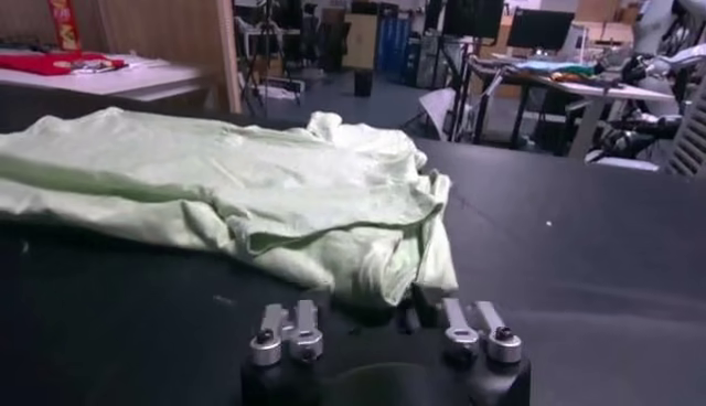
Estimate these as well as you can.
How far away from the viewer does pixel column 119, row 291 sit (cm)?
24.4 centimeters
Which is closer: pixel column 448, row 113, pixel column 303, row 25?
Pixel column 448, row 113
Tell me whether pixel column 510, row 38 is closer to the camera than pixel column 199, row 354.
No
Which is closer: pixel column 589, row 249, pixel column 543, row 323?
Pixel column 543, row 323
